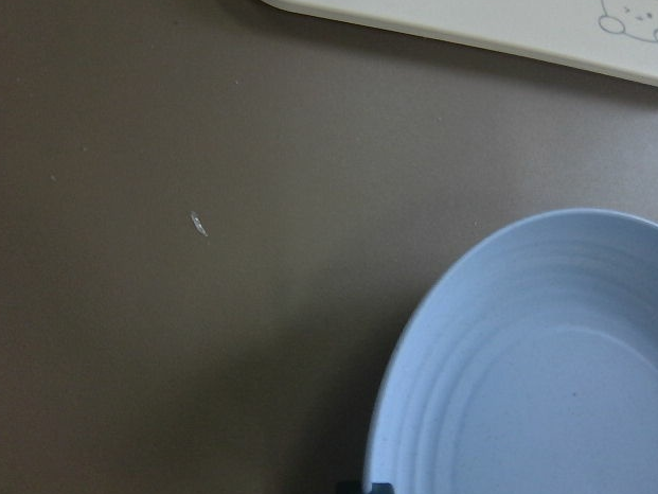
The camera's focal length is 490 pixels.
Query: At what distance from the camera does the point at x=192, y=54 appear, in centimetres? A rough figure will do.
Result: 21cm
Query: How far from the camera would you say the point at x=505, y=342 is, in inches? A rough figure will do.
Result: 8in
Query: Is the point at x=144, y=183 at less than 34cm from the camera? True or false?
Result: True
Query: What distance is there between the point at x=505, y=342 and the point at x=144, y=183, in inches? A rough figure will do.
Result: 6in
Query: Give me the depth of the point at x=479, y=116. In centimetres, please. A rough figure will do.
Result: 25cm
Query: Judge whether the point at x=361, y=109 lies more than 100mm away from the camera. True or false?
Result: True
